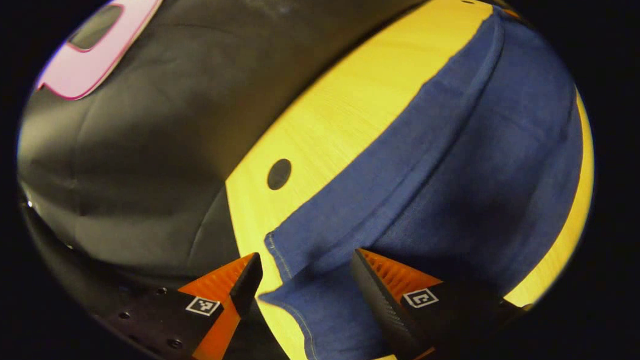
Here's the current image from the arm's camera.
Prompt: How far is the spot at (388, 239) from where the picture was taken, in cm? Roughly is fine. Tell me briefly.
Response: From the lens, the spot at (388, 239) is about 15 cm away.

Prompt: So is the wooden table at (341, 107) further from the camera than 20 cm, would you say?
Response: Yes.

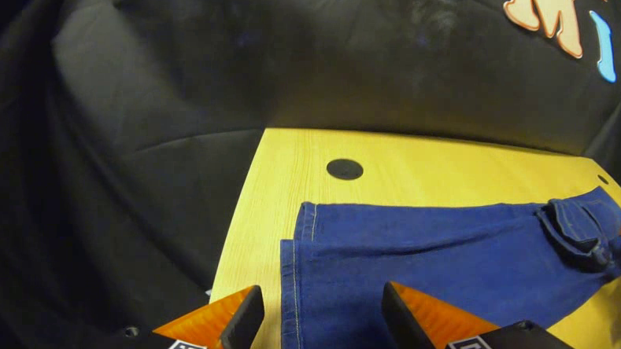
Prompt: How far is the spot at (353, 208) from where the picture was taken, in cm? Roughly is fine. Tell me briefly.
Response: From the lens, the spot at (353, 208) is about 34 cm away.

Prompt: So is the spot at (310, 100) further from the camera than 70 cm, would you say?
Response: No.

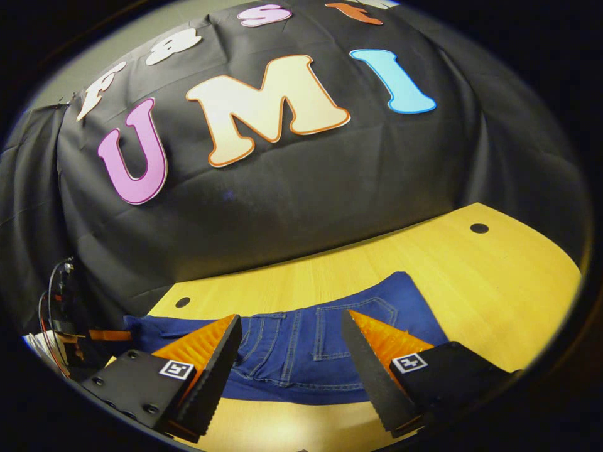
Prompt: How far is the spot at (402, 205) from where the picture was taken, in cm? Roughly is fine. Tell me briefly.
Response: From the lens, the spot at (402, 205) is about 51 cm away.

Prompt: So is the spot at (408, 102) further from the camera than 20 cm, would you say?
Response: Yes.

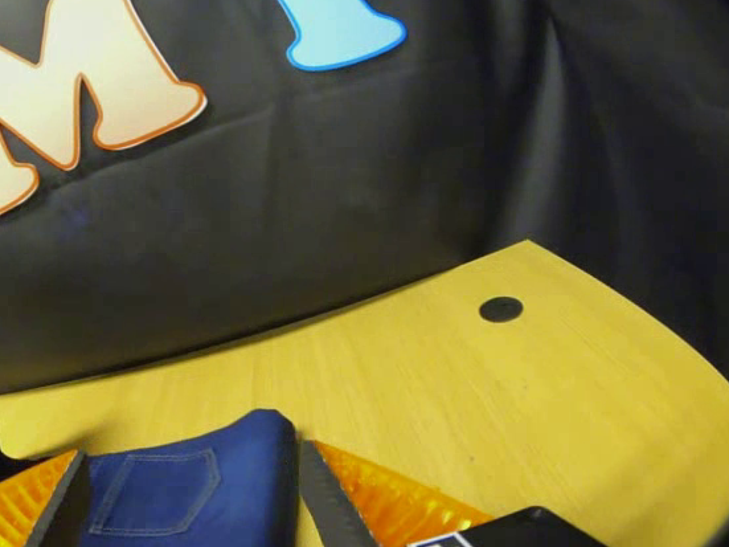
Prompt: How far is the spot at (405, 337) from where the picture was taken, in cm? Roughly is fine. Tell me briefly.
Response: From the lens, the spot at (405, 337) is about 52 cm away.

Prompt: So is the yellow wooden table at (532, 423) further from the camera than 71 cm, would you say?
Response: No.

